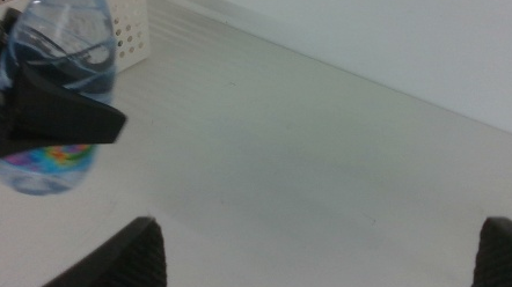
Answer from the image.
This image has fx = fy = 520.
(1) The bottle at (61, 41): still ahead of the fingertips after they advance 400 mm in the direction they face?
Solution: no
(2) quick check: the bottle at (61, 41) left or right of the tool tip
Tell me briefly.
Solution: In the photo, the bottle at (61, 41) is found to the left of the gripper.
